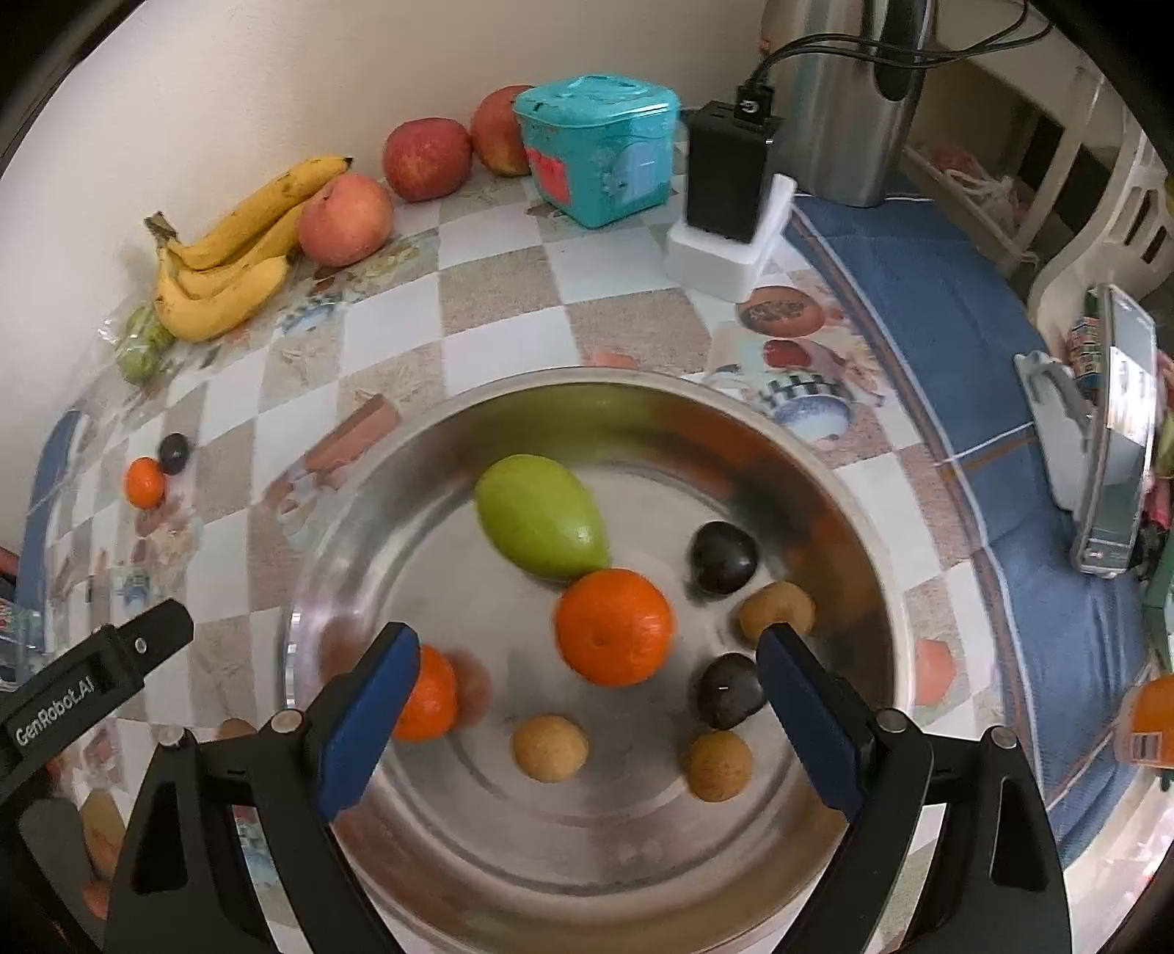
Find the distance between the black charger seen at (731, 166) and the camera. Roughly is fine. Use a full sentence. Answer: The distance between the lens and the black charger seen at (731, 166) is 15 centimetres.
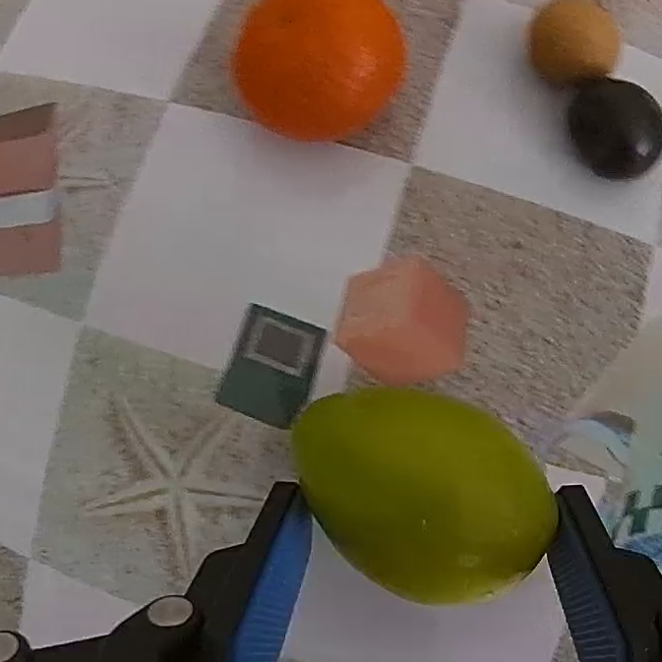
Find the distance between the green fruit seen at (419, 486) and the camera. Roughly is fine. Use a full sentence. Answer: The distance between the lens and the green fruit seen at (419, 486) is 10 centimetres.
